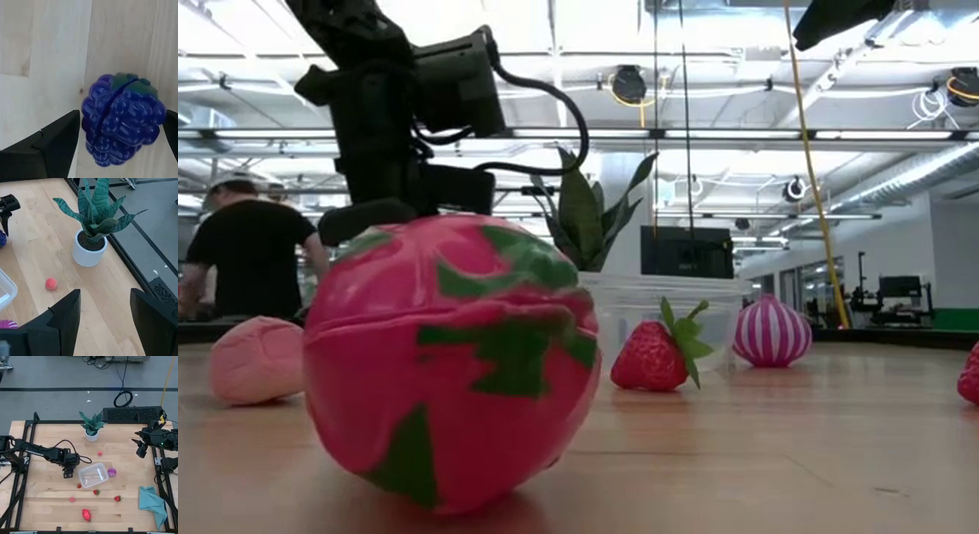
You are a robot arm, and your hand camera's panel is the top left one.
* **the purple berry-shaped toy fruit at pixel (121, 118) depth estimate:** 88 mm
